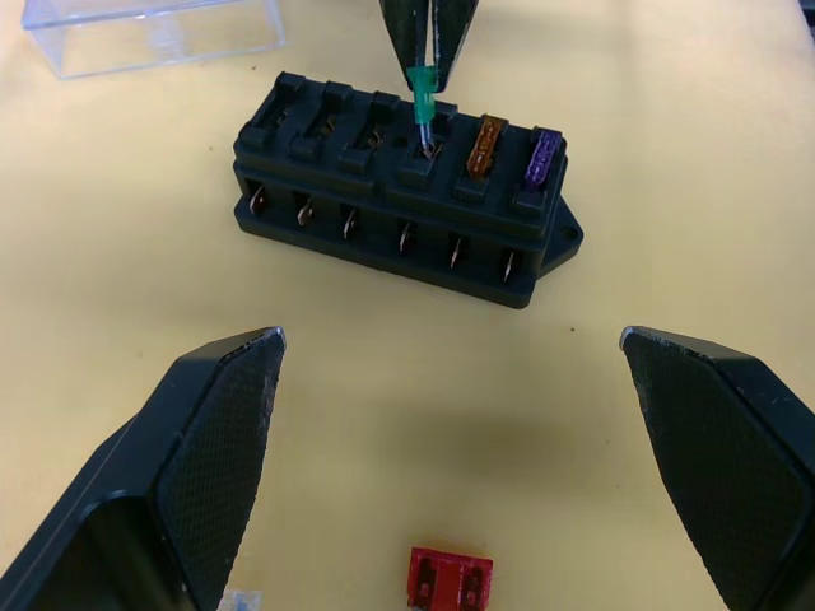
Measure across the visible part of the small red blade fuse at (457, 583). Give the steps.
Real size: about 1.7 cm
Edges: (409, 577), (489, 587)
Apparent size = sqrt((489 - 409)^2 + (587 - 577)^2) = 81 px
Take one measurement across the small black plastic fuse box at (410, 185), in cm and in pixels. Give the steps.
Real size: about 10.1 cm
Edges: (238, 138), (580, 232)
Apparent size = sqrt((580 - 238)^2 + (232 - 138)^2) = 355 px
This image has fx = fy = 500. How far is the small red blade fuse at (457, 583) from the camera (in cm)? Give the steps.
Distance = focal length * real size / apparent size = 500 * 1.7 / 81 = 10.5 cm
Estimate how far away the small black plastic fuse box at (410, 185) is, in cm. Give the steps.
Distance = focal length * real size / apparent size = 500 * 10.1 / 355 = 14.2 cm
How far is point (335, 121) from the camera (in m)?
0.144
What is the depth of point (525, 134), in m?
0.138
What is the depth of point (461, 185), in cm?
12.7
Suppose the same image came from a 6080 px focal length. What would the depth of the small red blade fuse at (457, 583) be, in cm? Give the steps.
Distance = focal length * real size / apparent size = 6080 * 1.7 / 81 = 127.6 cm
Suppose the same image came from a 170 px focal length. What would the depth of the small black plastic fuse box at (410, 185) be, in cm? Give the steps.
Distance = focal length * real size / apparent size = 170 * 10.1 / 355 = 4.8 cm
